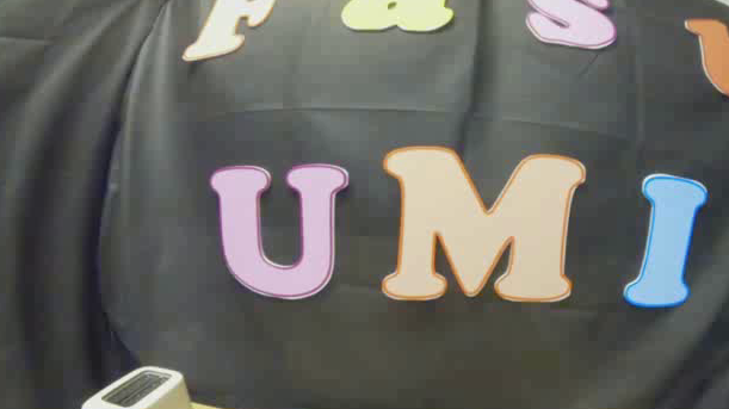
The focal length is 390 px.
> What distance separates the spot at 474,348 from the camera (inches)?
26.4 in.
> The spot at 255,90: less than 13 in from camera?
no
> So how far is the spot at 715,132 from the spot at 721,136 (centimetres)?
It's about 2.1 cm.
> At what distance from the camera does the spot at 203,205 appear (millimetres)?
Looks like 770 mm.
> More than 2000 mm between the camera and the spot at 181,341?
no
